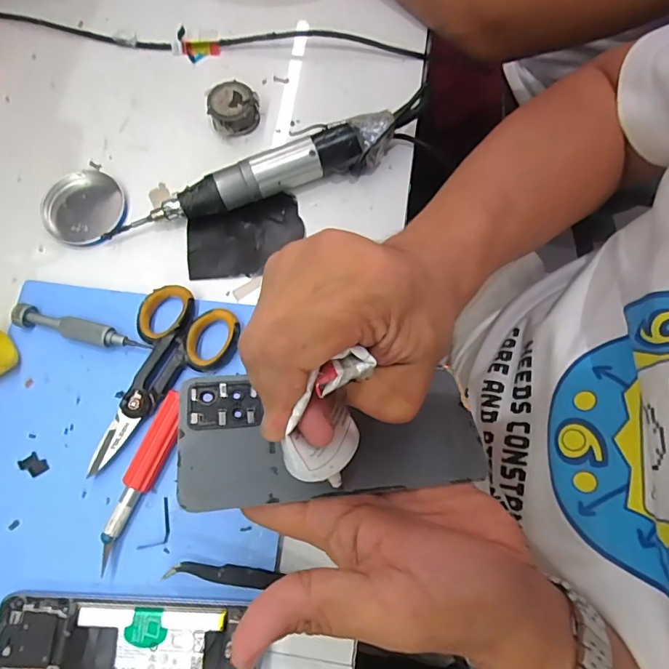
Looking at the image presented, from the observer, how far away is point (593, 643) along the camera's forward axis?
21.6cm

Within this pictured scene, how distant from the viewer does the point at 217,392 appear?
0.844ft

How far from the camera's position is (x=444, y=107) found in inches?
26.94

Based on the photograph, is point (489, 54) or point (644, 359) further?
point (489, 54)

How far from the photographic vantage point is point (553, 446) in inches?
11.52

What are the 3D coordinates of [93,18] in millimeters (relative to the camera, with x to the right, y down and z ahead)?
(-230, -301, 453)

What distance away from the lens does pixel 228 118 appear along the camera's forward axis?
393 millimetres

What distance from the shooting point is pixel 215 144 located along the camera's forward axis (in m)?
0.414

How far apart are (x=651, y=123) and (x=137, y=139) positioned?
1.274ft

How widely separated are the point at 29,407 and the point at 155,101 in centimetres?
28.1

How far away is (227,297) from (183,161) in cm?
13.4

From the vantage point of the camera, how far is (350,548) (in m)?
0.207

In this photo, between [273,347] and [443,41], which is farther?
[443,41]

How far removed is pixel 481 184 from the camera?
28.3cm

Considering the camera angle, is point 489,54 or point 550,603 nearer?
point 550,603

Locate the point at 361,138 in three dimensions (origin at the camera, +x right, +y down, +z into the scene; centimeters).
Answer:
(2.1, -15.4, 37.4)

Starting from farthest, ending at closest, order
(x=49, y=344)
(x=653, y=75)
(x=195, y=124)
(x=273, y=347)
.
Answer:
(x=195, y=124), (x=49, y=344), (x=653, y=75), (x=273, y=347)

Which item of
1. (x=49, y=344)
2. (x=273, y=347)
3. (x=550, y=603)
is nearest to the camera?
(x=273, y=347)

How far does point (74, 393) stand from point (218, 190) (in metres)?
0.184

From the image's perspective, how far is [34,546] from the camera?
12.46 inches

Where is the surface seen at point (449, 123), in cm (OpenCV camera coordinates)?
(17.0, -31.1, 70.1)

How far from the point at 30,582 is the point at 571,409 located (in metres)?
0.363
